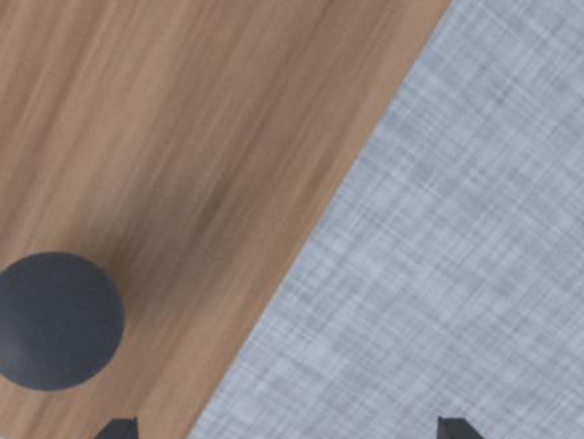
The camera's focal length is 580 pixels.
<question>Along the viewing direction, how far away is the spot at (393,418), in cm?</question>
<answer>20.9</answer>
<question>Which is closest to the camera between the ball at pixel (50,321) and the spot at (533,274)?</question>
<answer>ball at pixel (50,321)</answer>
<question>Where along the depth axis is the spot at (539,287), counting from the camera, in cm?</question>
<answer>20.0</answer>
